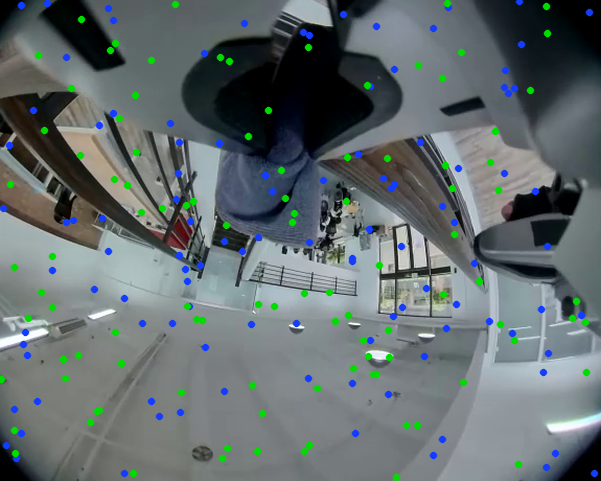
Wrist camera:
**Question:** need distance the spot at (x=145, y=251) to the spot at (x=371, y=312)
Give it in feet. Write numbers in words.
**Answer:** thirty-three feet

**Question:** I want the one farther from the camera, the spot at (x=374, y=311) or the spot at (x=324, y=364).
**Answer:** the spot at (x=374, y=311)

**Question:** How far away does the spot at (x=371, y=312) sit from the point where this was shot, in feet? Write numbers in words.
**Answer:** twenty-four feet

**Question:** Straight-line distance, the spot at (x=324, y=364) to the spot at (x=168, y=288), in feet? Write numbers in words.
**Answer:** twenty feet

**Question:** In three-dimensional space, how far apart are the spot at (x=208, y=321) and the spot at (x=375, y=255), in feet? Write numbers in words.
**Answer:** twenty-seven feet

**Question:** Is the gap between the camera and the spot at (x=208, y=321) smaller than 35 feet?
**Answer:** yep

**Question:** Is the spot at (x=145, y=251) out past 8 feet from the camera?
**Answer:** yep

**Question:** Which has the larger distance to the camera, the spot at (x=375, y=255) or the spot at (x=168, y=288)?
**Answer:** the spot at (x=375, y=255)

